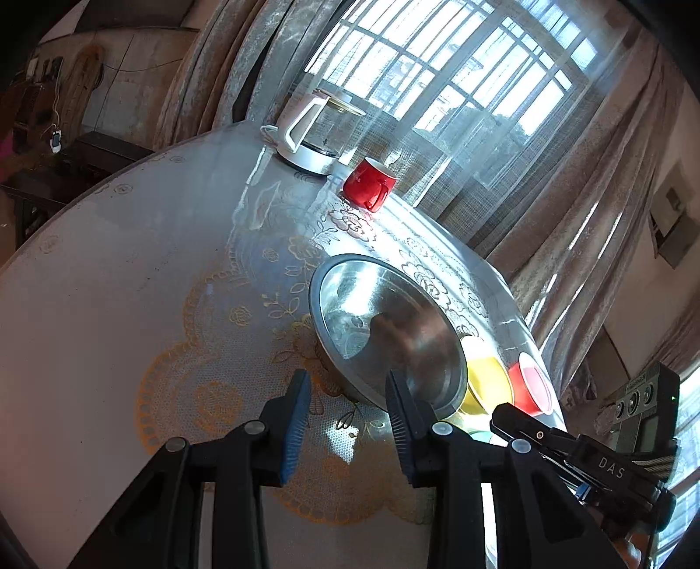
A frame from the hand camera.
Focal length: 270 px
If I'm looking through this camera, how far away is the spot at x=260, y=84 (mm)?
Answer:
~615mm
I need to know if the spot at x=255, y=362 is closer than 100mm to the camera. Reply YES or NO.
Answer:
NO
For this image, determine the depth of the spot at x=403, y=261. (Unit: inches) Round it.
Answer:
~18in
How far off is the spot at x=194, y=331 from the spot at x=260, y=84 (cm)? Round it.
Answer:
~87cm
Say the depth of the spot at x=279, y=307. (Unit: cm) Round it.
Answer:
~25cm
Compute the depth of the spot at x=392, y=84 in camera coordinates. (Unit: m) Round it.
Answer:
~0.76m
